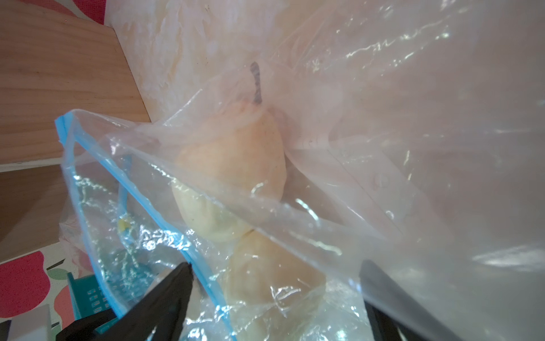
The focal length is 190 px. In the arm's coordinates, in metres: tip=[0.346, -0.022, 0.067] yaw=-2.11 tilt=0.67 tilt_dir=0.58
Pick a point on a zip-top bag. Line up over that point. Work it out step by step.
Zip-top bag: pixel (383, 133)
Where the gripper would land: (320, 226)
Offset right in the picture ≈ 0.035 m
Offset up in the picture ≈ 0.064 m
Picture right, in the arm's axes = (cos(yaw), sin(yaw)) = (cos(-2.11), sin(-2.11)) = (-0.513, -0.858)
Picture up, in the arm's axes = (-sin(yaw), cos(yaw)) = (0.858, -0.513)
Move = offset right × picture right + offset up × picture up = 0.035 × (-0.513, -0.858) + 0.064 × (0.858, -0.513) = (0.037, -0.063) m
New position = tip + move = (0.346, -0.022) + (0.037, -0.063) = (0.383, -0.085) m
Distance to move = √(0.037² + (-0.063)²) = 0.073 m
Lined up to begin with (within 0.02 m)? 0.073 ≥ 0.02, so no
